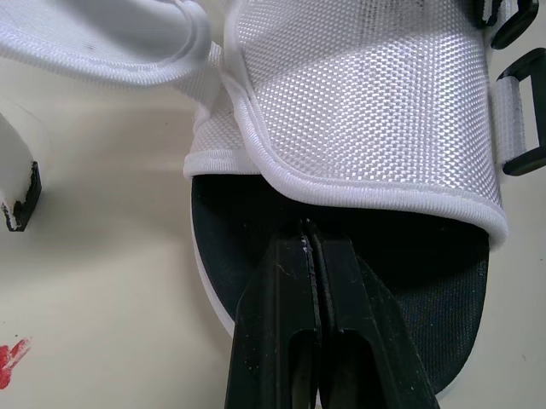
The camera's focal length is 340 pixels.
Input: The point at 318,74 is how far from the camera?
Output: Seen from the camera, the point at 318,74 lies at a depth of 3.6 inches.
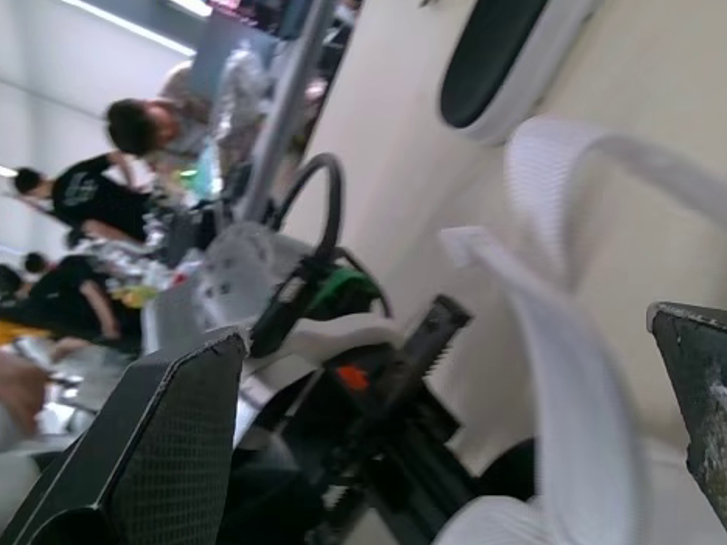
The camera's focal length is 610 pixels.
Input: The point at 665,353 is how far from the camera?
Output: Seen from the camera, the point at 665,353 lies at a depth of 3.7 inches.
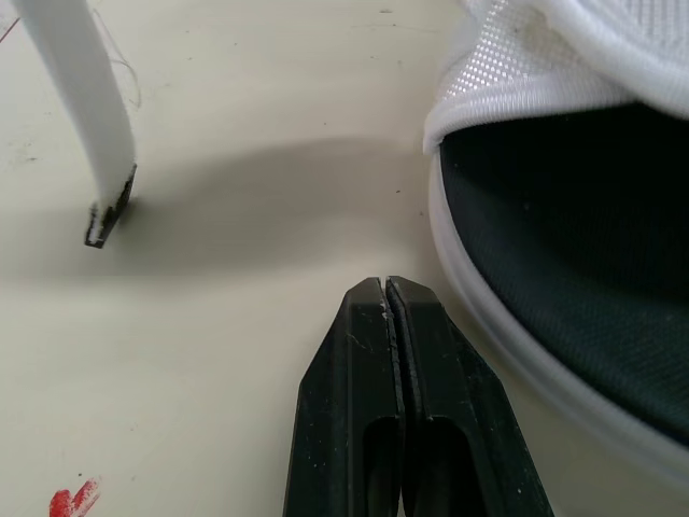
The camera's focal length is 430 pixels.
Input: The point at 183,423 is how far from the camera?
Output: Seen from the camera, the point at 183,423 lies at a depth of 3.5 inches.
